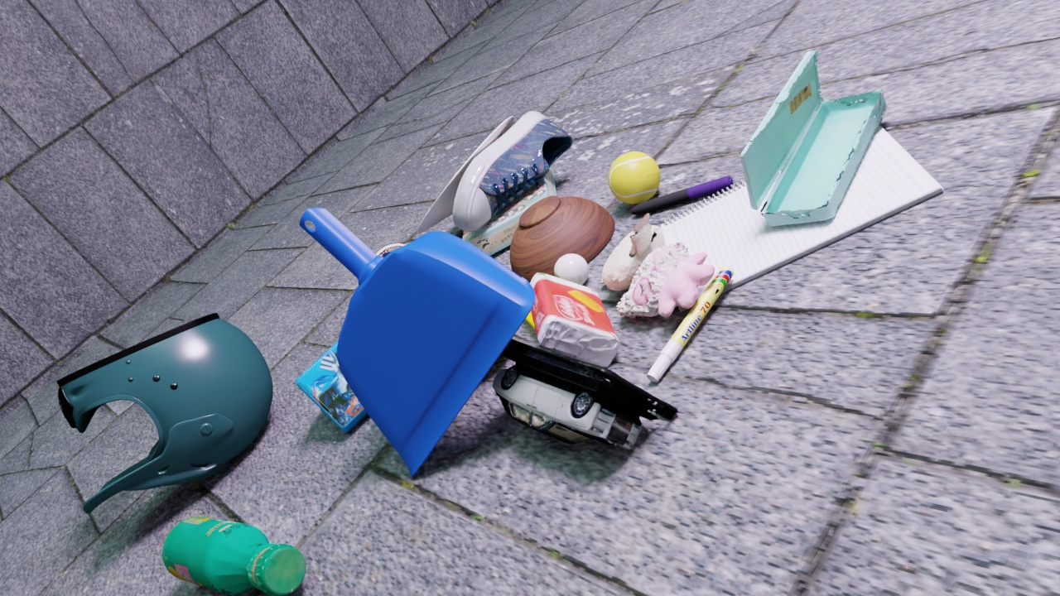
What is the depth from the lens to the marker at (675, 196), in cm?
89.9
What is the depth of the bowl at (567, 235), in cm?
96.5
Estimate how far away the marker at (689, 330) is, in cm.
68.4
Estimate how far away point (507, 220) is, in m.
1.13
